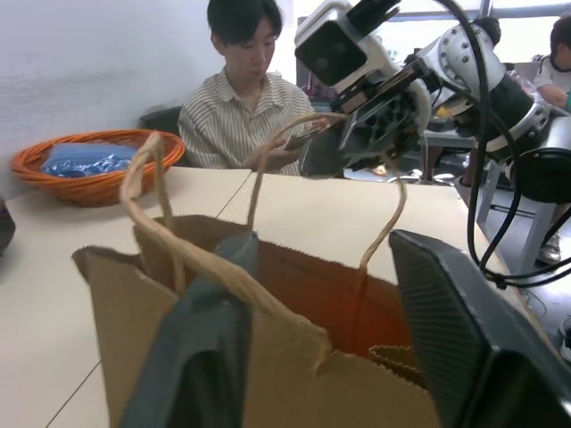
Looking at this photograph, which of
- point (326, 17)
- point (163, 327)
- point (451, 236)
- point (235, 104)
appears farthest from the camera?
point (235, 104)

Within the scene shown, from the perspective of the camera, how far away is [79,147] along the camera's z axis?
729 millimetres

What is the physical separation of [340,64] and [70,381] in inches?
14.41

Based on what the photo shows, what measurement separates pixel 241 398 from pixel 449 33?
322mm

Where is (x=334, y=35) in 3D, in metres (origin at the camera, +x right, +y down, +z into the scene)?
(0.032, -0.129, 0.249)

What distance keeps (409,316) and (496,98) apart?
12.22 inches

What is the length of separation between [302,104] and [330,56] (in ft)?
2.63

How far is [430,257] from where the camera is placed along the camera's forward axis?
0.08m

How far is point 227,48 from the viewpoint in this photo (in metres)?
0.89

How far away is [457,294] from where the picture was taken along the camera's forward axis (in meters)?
0.07

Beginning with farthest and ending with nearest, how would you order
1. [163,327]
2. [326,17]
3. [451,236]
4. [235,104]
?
[235,104]
[451,236]
[326,17]
[163,327]

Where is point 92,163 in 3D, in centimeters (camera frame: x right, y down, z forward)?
(-38.4, -10.3, 68.1)

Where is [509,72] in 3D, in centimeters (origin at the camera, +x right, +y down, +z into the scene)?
(20.6, -13.4, 32.5)

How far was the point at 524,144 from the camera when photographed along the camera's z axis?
1.095 feet

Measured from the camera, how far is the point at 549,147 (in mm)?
324

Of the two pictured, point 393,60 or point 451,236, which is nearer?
point 393,60

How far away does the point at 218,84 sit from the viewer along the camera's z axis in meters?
0.96

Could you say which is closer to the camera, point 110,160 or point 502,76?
point 502,76

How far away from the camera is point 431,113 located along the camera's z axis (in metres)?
0.28

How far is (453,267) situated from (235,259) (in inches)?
1.82

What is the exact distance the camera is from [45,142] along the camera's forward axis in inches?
30.55

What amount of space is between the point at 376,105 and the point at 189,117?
805 mm

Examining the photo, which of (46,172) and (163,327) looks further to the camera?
(46,172)
